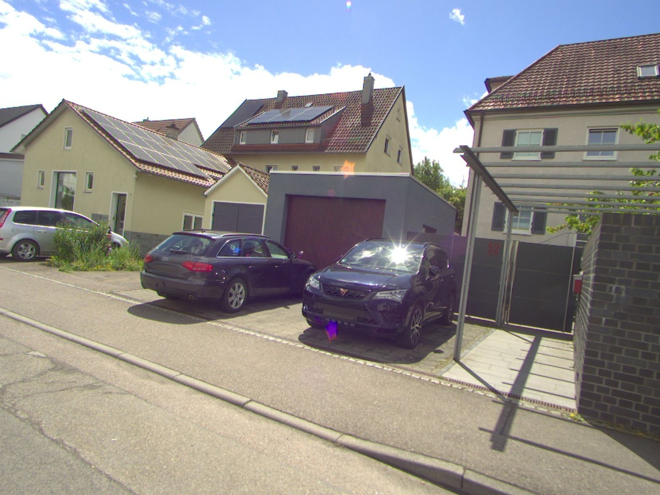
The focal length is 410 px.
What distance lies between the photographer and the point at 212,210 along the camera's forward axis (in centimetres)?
1448

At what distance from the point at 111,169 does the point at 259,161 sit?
11.3 meters

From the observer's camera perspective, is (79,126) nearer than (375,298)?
No

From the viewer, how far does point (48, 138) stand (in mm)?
19805

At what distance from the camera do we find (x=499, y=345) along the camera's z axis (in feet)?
23.2

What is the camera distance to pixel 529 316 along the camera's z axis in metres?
9.41

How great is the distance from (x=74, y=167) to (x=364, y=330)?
1847 cm

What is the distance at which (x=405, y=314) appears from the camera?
224 inches

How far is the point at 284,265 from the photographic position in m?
8.87

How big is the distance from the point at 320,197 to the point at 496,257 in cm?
507

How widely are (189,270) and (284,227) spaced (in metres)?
5.77

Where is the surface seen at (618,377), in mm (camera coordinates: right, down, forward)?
(2789, 1208, 3951)

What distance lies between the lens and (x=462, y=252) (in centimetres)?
1016

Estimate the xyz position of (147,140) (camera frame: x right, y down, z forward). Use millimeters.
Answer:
(-8904, -4997, 19780)

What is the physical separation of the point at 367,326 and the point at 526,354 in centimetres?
292

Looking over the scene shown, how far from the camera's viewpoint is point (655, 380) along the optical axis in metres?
3.81

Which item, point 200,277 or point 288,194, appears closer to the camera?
point 200,277

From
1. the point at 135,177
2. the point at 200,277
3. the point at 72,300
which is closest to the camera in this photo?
the point at 200,277

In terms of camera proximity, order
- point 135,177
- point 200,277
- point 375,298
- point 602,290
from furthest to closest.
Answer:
1. point 135,177
2. point 200,277
3. point 375,298
4. point 602,290

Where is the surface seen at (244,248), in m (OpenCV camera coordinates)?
(-1.64, 0.03, 7.80)

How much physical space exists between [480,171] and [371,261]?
10.6 ft

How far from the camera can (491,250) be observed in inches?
387

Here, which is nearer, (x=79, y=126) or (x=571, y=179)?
(x=571, y=179)
